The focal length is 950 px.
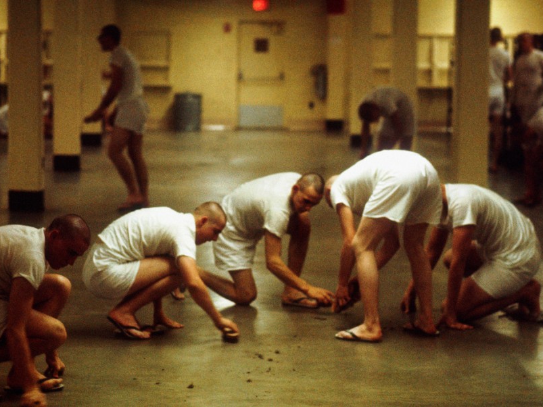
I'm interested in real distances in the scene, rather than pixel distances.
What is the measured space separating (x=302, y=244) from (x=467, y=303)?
1.13m

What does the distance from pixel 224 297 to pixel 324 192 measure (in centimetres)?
94

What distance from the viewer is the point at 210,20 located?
2297 centimetres

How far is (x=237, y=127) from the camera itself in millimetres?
23416

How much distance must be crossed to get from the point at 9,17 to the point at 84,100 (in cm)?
654

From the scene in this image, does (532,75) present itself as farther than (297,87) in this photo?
No

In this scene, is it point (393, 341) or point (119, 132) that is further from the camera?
point (119, 132)

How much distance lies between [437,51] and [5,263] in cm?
1937

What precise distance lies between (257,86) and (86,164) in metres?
9.93

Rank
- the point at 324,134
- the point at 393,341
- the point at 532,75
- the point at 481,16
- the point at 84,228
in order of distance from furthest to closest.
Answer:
the point at 324,134
the point at 532,75
the point at 481,16
the point at 393,341
the point at 84,228

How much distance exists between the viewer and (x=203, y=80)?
2319 cm

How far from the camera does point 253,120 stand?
23428 mm

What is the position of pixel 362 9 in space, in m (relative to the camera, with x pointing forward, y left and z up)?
(16.84, -1.63, 3.45)

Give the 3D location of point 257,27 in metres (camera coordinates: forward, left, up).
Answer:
(23.08, 0.33, 4.29)

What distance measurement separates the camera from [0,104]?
2030cm

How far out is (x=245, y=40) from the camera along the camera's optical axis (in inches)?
911

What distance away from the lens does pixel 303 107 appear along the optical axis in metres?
23.4

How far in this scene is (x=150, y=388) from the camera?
4.23 meters

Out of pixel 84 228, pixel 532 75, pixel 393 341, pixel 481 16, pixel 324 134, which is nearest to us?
pixel 84 228

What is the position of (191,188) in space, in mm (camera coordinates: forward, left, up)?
(11237, 954, 180)

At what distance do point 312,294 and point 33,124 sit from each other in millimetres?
4643

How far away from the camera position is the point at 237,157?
50.1 feet
